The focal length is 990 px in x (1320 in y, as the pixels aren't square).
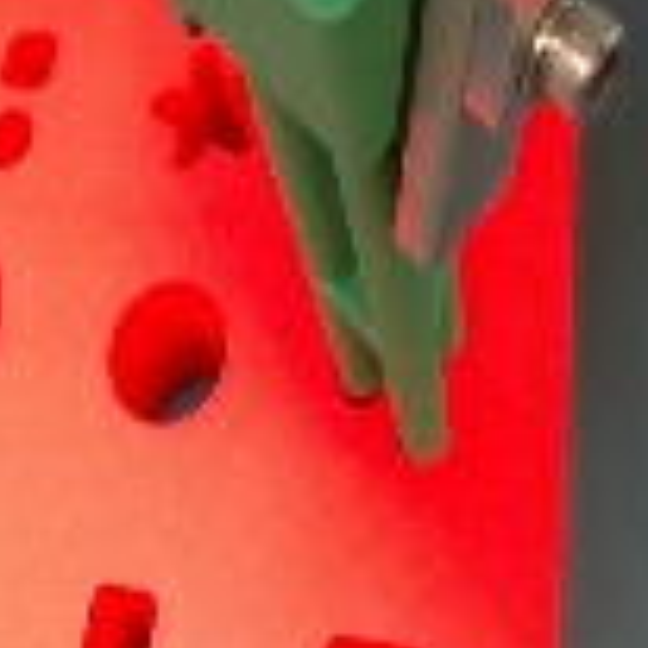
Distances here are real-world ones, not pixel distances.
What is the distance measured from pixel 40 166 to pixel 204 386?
0.076 meters

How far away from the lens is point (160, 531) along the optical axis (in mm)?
268

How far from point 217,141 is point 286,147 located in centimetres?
18.9

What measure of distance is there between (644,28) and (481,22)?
0.283 metres

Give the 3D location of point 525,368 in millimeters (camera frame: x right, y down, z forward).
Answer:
(54, 9, 272)

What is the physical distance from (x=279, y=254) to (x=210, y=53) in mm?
66

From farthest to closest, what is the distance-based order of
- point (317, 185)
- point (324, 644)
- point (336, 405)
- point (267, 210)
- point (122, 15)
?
point (122, 15) → point (267, 210) → point (336, 405) → point (324, 644) → point (317, 185)

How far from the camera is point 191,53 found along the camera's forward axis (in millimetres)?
326

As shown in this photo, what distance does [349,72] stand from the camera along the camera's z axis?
115mm

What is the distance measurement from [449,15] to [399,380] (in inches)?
3.67

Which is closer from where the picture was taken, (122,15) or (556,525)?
(556,525)

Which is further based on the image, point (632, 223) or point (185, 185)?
point (632, 223)

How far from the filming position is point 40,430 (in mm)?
283

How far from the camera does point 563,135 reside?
0.297 meters

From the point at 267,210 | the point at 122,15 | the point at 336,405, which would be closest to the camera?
the point at 336,405

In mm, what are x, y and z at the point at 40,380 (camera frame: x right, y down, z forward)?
(-84, 13, 289)

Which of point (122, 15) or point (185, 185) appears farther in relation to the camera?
point (122, 15)

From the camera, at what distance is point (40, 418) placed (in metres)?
0.284

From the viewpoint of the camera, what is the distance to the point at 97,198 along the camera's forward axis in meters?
0.309

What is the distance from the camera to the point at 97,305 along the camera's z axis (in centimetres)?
29.5

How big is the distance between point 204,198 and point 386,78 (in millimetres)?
188

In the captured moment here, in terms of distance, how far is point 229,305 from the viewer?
11.41 inches

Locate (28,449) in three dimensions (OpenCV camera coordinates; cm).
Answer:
(-8.5, 2.7, 28.1)
